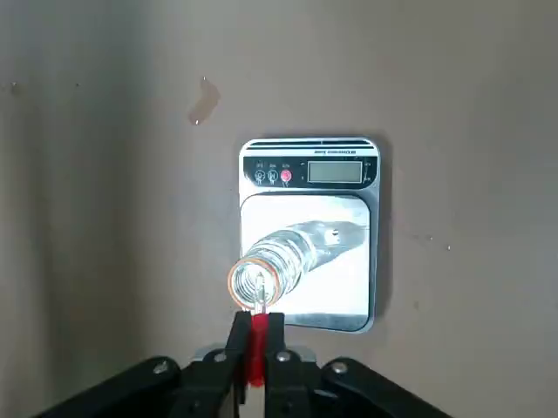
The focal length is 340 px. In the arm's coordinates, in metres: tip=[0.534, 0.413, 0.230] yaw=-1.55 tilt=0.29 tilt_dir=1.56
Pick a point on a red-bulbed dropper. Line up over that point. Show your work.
Red-bulbed dropper: at (257, 344)
Where the gripper would land: (327, 244)
Error right in the image ≈ 0.006 m, after correcting for the viewing angle (in raw pixels, the point is left of the landing spot)
Error up in the image ≈ 0.005 m, after correcting for the viewing angle (in raw pixels, the point is below the landing spot)
Image right, in the arm's axes = (cos(yaw), sin(yaw)) = (cos(-1.55), sin(-1.55)) = (0.021, -1.000)
Image up, in the arm's axes = (-sin(yaw), cos(yaw)) = (1.000, 0.021)
Move = error right × image right + error up × image up = 0.006 × (0.021, -1.000) + 0.005 × (1.000, 0.021) = (0.005, -0.006) m
Target = tip + move = (0.534, 0.413) + (0.005, -0.006) = (0.539, 0.407) m
Length of the move = √(0.005² + (-0.006)²) = 0.008 m
Lined up already (within 0.02 m)? 0.008 < 0.02, so yes
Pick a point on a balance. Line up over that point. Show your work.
Balance: at (336, 171)
Where the gripper would land: (327, 244)
Error right in the image ≈ 0.007 m
Error up in the image ≈ 0.074 m
Image right, in the arm's axes = (cos(yaw), sin(yaw)) = (cos(-1.55), sin(-1.55)) = (0.021, -1.000)
Image up, in the arm's axes = (-sin(yaw), cos(yaw)) = (1.000, 0.021)
Move = error right × image right + error up × image up = 0.007 × (0.021, -1.000) + 0.074 × (1.000, 0.021) = (0.074, -0.005) m
Target = tip + move = (0.534, 0.413) + (0.074, -0.005) = (0.608, 0.408) m
Length of the move = √(0.074² + (-0.005)²) = 0.074 m
Lined up already (within 0.02 m)? 0.074 ≥ 0.02, so no
